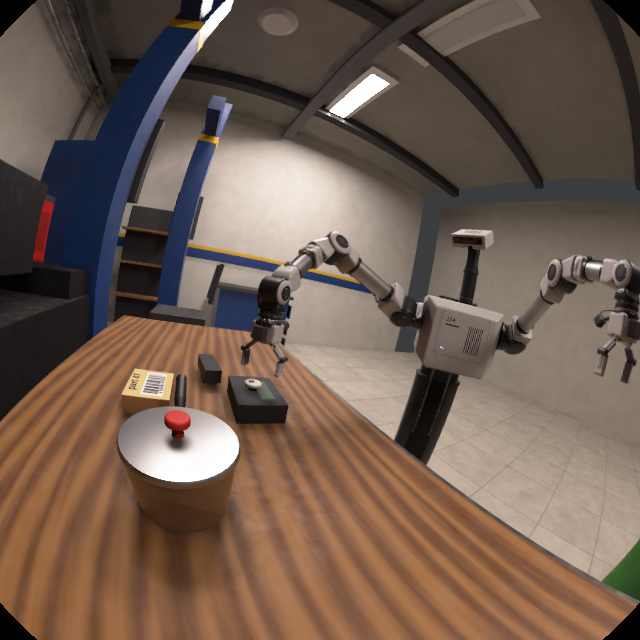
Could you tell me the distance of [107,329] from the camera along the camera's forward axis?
3.034ft

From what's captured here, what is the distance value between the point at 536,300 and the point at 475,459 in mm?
1993

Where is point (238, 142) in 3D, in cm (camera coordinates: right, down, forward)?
(-154.1, -335.6, 389.6)

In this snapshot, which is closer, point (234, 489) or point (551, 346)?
point (234, 489)

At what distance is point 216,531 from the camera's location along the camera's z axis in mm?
260

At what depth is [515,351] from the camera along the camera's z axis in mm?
815

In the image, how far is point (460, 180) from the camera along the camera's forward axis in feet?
15.168

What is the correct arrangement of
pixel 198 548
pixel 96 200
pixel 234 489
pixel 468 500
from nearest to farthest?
pixel 198 548
pixel 234 489
pixel 468 500
pixel 96 200

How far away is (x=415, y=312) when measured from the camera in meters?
0.955

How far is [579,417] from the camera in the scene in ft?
9.262

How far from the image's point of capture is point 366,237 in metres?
5.536

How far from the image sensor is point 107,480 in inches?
10.16

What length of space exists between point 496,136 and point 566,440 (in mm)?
4782

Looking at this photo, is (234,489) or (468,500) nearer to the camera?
(234,489)

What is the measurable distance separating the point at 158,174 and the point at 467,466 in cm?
592.0

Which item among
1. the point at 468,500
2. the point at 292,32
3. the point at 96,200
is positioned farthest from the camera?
the point at 292,32

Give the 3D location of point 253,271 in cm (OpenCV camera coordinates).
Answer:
(-123.1, -89.8, 460.4)

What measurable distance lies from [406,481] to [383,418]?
2323 mm

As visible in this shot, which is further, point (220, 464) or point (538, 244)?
point (538, 244)

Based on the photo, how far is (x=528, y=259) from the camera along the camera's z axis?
13.984 feet

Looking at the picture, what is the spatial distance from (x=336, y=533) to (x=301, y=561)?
81mm

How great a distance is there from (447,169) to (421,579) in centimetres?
607.8

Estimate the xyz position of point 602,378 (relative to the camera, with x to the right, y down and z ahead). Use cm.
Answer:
(516.6, 107.0, 255.0)
